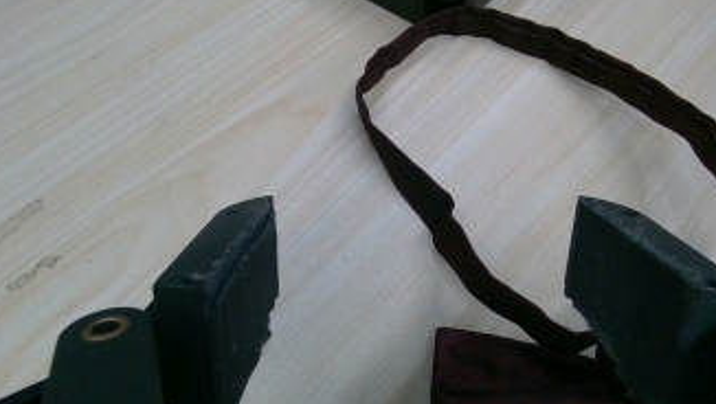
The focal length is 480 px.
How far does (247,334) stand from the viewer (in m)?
0.08

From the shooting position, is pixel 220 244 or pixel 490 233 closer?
pixel 220 244

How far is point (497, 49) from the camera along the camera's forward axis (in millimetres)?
206

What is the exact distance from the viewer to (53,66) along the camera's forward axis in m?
0.22

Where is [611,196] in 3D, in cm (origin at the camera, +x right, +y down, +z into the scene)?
(9.1, -0.2, 16.7)

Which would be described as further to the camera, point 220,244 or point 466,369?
point 466,369

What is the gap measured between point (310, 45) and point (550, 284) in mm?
144

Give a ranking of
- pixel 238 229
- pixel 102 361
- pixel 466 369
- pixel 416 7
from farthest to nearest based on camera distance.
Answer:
1. pixel 416 7
2. pixel 466 369
3. pixel 238 229
4. pixel 102 361

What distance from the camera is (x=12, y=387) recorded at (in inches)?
5.99

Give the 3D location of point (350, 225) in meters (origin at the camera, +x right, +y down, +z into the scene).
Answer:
(-0.002, 0.008, 0.170)

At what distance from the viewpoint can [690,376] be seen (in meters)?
0.07

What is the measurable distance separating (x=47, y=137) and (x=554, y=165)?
0.671 ft

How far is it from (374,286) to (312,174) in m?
0.05

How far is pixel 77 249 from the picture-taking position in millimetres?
175

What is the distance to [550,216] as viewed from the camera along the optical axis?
0.17m

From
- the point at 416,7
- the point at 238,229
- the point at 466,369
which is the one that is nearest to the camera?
the point at 238,229

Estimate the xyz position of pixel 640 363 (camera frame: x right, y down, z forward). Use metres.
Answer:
(0.046, 0.026, 0.075)

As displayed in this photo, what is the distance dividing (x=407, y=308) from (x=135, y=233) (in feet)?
0.33

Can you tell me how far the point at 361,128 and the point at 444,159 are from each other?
0.04m

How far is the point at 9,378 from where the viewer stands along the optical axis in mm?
154

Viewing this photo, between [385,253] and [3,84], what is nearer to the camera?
[385,253]

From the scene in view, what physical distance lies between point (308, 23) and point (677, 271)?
0.20 m

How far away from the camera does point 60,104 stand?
0.693ft
